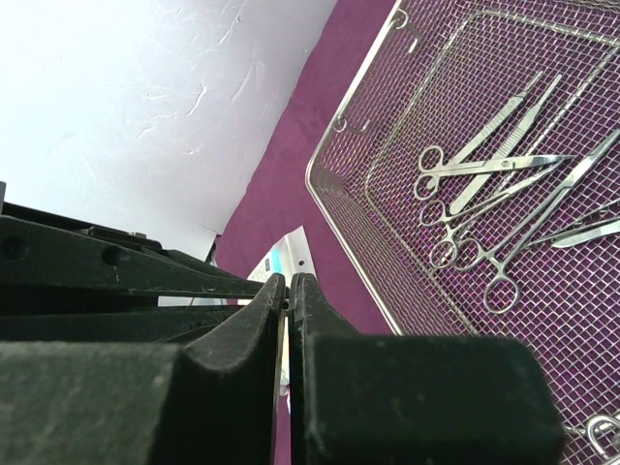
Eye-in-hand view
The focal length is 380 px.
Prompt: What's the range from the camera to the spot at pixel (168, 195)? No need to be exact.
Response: ~74 centimeters

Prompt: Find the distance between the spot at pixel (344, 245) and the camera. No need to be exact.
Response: ~34 centimeters

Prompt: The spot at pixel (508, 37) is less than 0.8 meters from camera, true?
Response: yes

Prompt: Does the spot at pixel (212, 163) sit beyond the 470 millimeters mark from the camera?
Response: yes

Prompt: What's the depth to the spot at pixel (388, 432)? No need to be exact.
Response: ~3 centimeters

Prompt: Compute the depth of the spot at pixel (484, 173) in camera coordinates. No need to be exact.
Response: ~31 centimeters

